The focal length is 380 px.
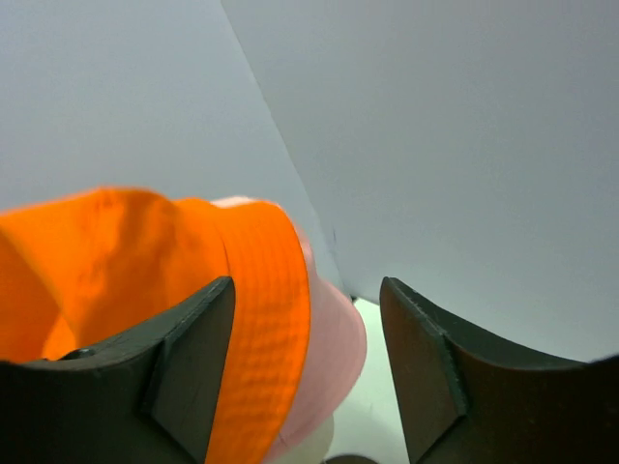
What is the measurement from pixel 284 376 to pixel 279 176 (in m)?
0.507

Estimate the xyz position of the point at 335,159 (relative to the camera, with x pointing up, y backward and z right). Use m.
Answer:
(0.117, -0.629, 0.045)

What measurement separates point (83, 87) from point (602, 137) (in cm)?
58.0

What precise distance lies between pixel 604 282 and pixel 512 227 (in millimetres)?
108

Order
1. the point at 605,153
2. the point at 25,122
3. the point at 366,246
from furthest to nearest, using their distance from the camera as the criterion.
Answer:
the point at 366,246 > the point at 25,122 > the point at 605,153

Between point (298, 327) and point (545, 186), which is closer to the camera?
point (298, 327)

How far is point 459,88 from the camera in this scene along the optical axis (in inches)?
15.78

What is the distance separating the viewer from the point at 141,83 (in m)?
0.529

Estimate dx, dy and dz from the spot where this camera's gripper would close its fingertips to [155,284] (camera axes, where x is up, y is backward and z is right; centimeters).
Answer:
(-1.1, -5.8, -8.0)

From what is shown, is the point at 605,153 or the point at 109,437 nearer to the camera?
the point at 109,437

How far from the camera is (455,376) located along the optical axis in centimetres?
7.3

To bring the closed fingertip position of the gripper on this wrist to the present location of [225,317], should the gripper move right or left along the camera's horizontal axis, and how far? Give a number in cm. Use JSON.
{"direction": "left", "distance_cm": 2.7}

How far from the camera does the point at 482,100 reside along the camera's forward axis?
1.282ft

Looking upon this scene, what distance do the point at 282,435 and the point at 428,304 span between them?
0.599 ft

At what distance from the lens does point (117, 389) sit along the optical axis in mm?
63

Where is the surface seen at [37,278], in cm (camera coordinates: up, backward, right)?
(-2.4, -19.2, -13.8)

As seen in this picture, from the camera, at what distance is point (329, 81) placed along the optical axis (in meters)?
0.531

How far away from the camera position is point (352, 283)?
0.835 metres

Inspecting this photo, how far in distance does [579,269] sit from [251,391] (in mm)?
396

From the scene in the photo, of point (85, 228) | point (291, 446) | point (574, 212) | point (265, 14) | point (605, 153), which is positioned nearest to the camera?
point (85, 228)

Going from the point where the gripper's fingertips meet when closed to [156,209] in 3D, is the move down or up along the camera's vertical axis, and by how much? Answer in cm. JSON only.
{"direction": "up", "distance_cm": 3.1}

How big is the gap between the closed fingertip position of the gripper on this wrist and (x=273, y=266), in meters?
0.109

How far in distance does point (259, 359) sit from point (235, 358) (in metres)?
0.015

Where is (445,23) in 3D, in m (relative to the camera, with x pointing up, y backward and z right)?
(0.204, -0.372, 0.136)

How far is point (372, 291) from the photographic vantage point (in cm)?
78.8

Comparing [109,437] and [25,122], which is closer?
[109,437]

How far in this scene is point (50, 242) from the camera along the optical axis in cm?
18.7
